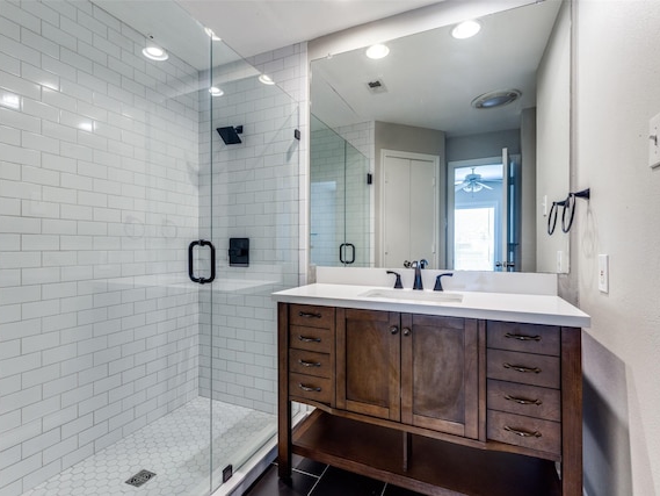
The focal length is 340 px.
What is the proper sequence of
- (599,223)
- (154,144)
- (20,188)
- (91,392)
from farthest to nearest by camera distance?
(154,144)
(91,392)
(20,188)
(599,223)

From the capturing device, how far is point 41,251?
1.67m

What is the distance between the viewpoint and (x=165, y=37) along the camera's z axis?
2.15 metres

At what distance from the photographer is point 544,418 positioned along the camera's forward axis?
121 centimetres

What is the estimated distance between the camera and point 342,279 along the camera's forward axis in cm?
216

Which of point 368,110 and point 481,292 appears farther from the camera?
point 368,110

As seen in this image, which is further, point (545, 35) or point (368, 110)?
point (368, 110)

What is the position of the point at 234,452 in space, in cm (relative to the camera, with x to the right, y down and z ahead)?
(-51, 110, 180)

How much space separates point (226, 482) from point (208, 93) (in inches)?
98.1

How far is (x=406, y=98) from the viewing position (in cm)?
203

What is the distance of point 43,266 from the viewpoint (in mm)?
1686

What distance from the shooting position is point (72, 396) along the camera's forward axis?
181 cm

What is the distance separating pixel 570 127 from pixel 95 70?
2.56 metres

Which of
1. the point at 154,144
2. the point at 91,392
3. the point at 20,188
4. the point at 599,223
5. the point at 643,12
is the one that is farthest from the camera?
the point at 154,144

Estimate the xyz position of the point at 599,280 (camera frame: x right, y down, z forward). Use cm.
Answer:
(100, 12, 129)

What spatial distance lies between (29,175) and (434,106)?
2.16 meters

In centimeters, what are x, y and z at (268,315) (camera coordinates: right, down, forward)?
(-42, 46, 229)

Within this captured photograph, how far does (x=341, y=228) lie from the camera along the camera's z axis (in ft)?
7.46

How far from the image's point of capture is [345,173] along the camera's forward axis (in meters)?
2.28

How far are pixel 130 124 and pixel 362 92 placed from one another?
1.51 metres

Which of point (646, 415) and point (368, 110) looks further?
point (368, 110)

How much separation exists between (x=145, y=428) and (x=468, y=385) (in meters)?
2.02

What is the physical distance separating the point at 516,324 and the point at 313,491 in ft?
3.95
